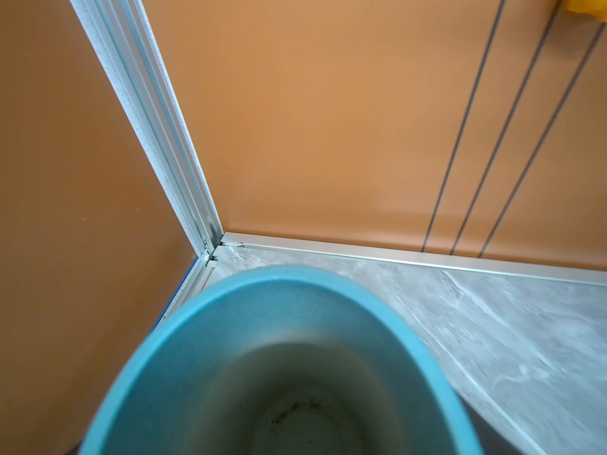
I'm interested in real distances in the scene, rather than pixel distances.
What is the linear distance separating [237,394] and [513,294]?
1.121 feet

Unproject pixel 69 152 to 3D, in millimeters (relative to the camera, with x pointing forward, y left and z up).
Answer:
(224, 214, 64)

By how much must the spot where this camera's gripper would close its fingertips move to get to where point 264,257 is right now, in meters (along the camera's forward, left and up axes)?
(0.270, 0.052, 0.010)

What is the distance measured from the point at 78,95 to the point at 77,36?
49mm

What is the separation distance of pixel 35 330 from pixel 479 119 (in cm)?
44.3

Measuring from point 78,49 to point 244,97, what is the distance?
152 millimetres

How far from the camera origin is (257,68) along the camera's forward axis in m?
0.260

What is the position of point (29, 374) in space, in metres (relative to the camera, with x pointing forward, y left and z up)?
(0.210, 0.233, -0.117)

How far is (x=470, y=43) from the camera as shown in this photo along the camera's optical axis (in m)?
0.218

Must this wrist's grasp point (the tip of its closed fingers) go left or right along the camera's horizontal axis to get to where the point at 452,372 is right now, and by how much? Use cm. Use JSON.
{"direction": "right", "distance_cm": 14.5}

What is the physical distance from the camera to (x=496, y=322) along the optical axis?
0.915 ft

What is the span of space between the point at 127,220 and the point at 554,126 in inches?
17.77

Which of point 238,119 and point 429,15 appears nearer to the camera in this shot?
point 429,15

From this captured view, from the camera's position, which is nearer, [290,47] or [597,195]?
[290,47]

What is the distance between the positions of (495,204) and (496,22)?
0.589 feet

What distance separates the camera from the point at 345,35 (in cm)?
22.9

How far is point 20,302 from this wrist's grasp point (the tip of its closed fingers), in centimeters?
24.9

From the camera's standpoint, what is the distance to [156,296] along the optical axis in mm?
343

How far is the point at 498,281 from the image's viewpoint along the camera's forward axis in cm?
31.2

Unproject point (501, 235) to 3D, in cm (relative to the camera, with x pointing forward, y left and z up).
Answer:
(33.6, -25.3, -0.9)

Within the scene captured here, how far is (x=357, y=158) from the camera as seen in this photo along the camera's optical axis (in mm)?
305

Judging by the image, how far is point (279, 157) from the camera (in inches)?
12.76

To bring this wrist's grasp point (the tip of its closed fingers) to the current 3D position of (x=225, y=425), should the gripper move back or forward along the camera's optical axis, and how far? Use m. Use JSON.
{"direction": "back", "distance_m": 0.022}

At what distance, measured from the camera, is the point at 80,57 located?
22.5 cm

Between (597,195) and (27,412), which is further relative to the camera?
(597,195)
